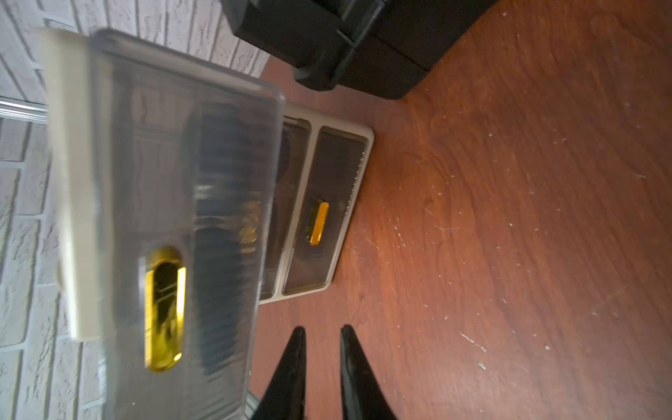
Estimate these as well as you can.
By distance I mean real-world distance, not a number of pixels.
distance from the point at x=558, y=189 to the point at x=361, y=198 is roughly 171 millimeters
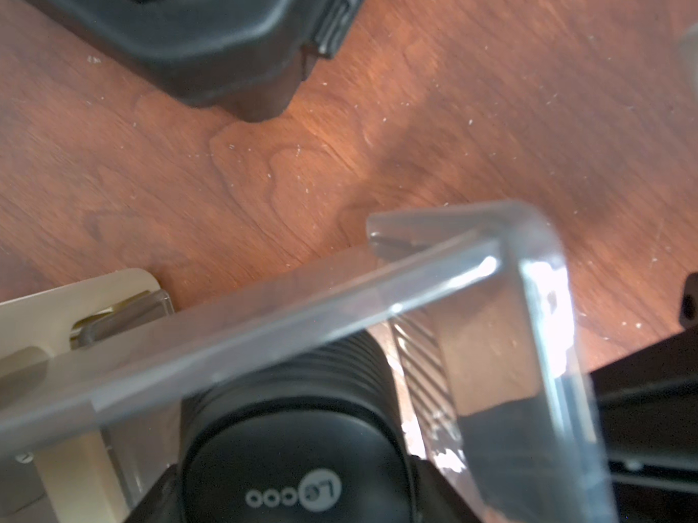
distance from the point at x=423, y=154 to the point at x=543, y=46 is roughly 72 millimeters
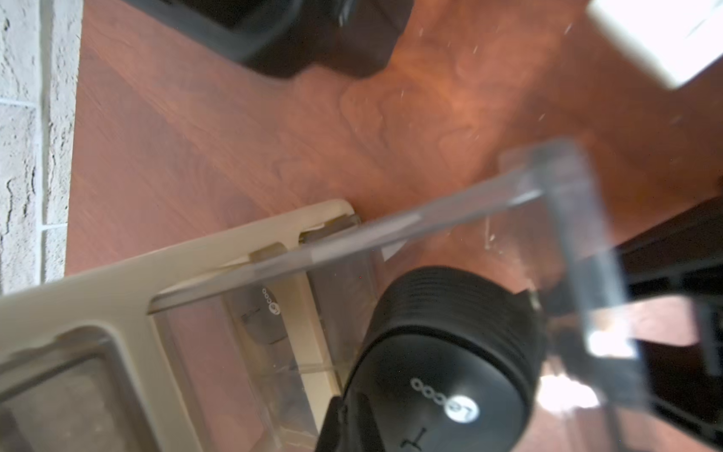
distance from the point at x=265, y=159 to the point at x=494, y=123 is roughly 177 millimeters
